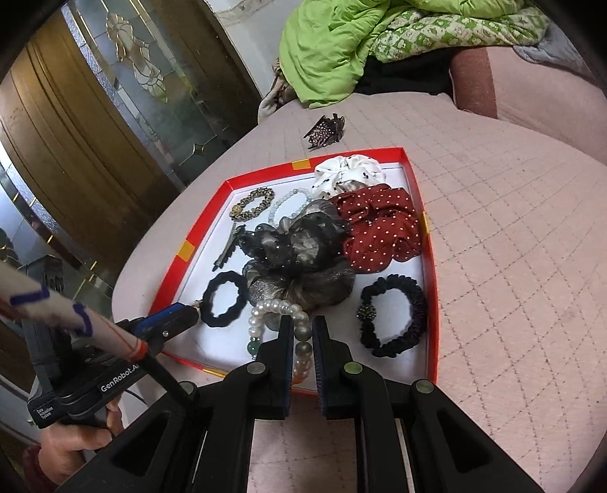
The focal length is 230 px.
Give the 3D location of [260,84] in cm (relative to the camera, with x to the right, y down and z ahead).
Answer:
(-18.5, -83.8, 85.9)

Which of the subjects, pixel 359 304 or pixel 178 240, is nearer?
pixel 359 304

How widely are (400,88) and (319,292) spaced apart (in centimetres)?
55.6

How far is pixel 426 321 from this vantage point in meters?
0.135

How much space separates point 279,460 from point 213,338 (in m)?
0.121

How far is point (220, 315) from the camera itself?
0.657ft

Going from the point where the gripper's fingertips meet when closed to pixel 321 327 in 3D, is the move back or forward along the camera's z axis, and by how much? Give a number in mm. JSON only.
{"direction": "back", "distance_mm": 23}

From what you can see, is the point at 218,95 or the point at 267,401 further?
the point at 218,95

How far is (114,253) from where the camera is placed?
66.0cm

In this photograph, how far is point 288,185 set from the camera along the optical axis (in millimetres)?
301

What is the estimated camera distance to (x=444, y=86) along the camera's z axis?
0.363m

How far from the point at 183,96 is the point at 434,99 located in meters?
0.877

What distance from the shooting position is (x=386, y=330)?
147 mm

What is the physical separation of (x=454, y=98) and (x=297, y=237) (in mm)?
573

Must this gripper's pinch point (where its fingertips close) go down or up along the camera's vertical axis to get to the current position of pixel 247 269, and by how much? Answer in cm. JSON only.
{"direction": "up", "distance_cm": 3.0}

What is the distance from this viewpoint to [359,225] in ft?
0.563

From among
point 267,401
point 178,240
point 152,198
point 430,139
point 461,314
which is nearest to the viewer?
point 267,401

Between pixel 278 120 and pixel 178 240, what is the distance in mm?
428

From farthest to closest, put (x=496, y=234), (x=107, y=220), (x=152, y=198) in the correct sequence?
(x=152, y=198), (x=107, y=220), (x=496, y=234)

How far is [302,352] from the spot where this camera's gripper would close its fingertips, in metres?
0.016

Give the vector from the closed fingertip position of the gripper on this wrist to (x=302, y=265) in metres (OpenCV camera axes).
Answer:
(0.001, -0.034, 0.024)

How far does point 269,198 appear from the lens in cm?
29.0

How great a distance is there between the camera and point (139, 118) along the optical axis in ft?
1.887

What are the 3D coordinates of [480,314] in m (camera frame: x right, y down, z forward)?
(0.135, 0.040, 0.131)

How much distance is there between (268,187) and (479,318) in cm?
29.5

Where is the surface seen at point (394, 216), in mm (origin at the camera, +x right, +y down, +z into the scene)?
(75, -36, 170)

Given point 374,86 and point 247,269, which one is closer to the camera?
point 247,269
